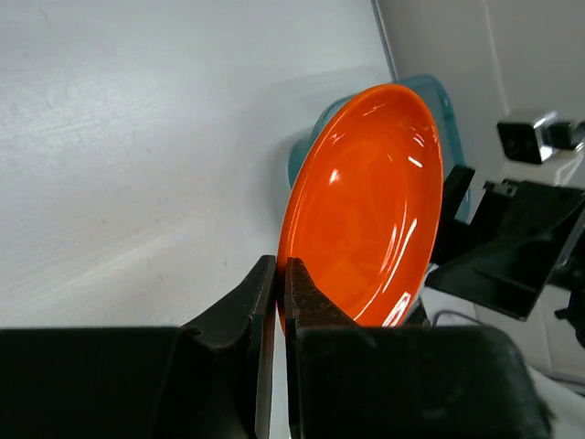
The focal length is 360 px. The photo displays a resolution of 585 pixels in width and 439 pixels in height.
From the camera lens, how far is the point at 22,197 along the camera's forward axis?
252 mm

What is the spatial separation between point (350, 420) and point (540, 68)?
2.242ft

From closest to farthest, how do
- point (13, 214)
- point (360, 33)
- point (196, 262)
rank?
point (13, 214) < point (196, 262) < point (360, 33)

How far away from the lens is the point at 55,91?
0.884ft

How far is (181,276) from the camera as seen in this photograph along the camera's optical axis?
1.090 ft

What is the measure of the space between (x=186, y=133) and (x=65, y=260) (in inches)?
6.02

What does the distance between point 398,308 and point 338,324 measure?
0.153 m

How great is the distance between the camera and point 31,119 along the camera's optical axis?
0.258m

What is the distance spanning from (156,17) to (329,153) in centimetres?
27.5

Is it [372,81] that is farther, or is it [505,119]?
[372,81]

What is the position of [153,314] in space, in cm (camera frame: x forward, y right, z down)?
(31.1, -12.4, 7.8)

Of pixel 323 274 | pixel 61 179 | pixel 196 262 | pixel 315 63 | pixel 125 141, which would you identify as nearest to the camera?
pixel 323 274

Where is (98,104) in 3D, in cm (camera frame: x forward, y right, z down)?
(29.0, -16.1, -9.8)

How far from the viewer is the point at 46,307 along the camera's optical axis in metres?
0.258

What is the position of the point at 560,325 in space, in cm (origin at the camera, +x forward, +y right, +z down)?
(70.7, 53.1, 20.1)

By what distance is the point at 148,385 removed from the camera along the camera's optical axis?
0.031 m

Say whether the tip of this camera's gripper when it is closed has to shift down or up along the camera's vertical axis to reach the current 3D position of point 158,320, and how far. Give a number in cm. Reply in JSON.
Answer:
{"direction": "down", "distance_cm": 6.8}

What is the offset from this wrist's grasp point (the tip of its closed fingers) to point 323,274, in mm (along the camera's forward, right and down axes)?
(22, 19, 8)

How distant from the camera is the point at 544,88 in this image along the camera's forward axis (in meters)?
0.550

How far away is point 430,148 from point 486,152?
20.92 inches

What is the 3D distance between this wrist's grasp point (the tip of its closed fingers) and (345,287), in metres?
0.052

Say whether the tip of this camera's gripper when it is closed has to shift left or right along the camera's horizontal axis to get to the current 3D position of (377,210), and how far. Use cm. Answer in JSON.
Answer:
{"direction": "right", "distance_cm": 5.0}

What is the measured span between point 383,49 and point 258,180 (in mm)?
376

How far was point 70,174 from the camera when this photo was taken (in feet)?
0.898

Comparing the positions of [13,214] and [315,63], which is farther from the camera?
[315,63]

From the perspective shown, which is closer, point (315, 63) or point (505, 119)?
point (505, 119)

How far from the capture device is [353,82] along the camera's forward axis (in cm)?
53.8
